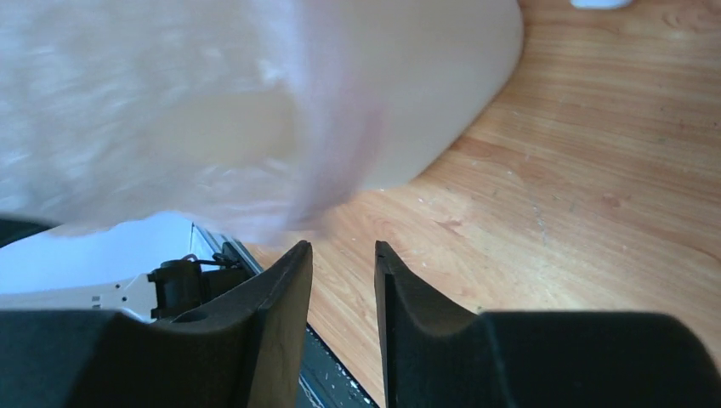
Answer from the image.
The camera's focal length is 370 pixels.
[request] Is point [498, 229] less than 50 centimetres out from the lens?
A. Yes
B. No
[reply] A.
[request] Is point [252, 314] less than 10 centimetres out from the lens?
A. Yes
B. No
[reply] A.
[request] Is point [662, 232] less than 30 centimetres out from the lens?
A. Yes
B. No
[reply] A.
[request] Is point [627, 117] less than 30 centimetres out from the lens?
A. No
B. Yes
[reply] B.
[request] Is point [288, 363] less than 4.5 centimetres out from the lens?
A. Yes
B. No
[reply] B.
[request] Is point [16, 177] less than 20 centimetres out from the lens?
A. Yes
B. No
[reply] A.
